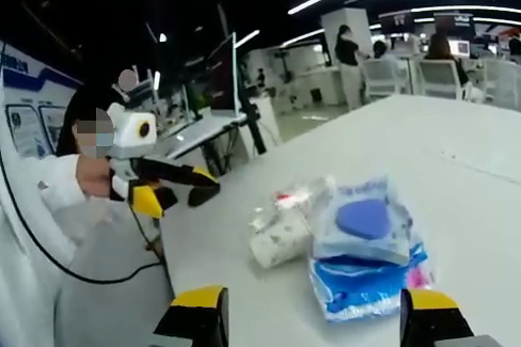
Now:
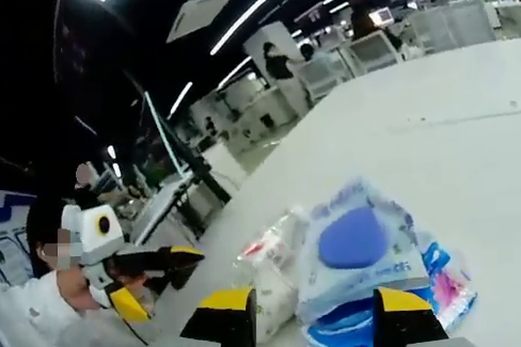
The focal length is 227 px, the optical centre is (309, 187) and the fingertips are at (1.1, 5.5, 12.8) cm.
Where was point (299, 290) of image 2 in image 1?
[314, 236]
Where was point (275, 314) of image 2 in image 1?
[288, 248]
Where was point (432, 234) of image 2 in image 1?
[421, 238]
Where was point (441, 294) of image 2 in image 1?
[411, 279]
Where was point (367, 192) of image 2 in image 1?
[387, 192]
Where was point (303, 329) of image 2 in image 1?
[311, 261]
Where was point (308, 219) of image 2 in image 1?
[334, 192]
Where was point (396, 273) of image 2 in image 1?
[389, 248]
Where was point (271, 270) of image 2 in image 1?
[297, 215]
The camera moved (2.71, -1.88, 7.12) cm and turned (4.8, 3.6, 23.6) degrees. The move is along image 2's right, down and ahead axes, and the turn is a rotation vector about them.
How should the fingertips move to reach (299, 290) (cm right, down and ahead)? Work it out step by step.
Same point in image 1: (314, 236)
Lens distortion: too large to triangulate
Depth ~ 19.3 cm
Right of the camera ~ -0.9 cm
Down from the camera ~ 9.5 cm
Offset = (right, down, depth) - fingertips = (-0.9, 9.5, 19.3) - (1.1, 5.5, 12.8) = (-2.0, 4.0, 6.5) cm
Would closing now pinch that exact spot? no
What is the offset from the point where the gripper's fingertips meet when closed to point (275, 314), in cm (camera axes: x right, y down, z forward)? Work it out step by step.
Same point in image 1: (288, 248)
Lens distortion: too large to triangulate
Depth ~ 20.3 cm
Right of the camera ~ -3.4 cm
Down from the camera ~ 13.0 cm
Offset = (right, down, depth) - fingertips = (-3.4, 13.0, 20.3) - (1.1, 5.5, 12.8) = (-4.5, 7.5, 7.5) cm
Would closing now pinch that exact spot? no
